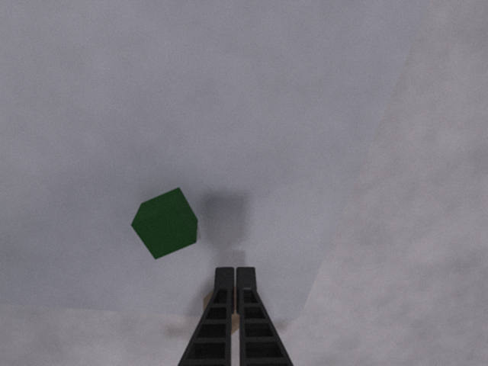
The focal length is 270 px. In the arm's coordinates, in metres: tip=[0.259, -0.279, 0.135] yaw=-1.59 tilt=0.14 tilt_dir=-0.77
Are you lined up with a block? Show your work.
Block: pixel (165, 223)
Spot straight below the gripper: (227, 219)
Offset right in the picture ≈ -0.039 m
Offset up in the picture ≈ 0.017 m
Picture right, in the arm's axes = (cos(yaw), sin(yaw)) = (cos(-1.59), sin(-1.59)) = (-0.019, -1.000)
Picture up, in the arm's axes = (-sin(yaw), cos(yaw)) = (1.000, -0.019)
Move = offset right × picture right + offset up × picture up = -0.039 × (-0.019, -1.000) + 0.017 × (1.000, -0.019) = (0.018, 0.039) m
Target = tip + move = (0.259, -0.279) + (0.018, 0.039) = (0.277, -0.240) m
Distance to move = √(0.018² + 0.039²) = 0.043 m
Lined up (within 0.02 m)? 0.043 ≥ 0.02, so no
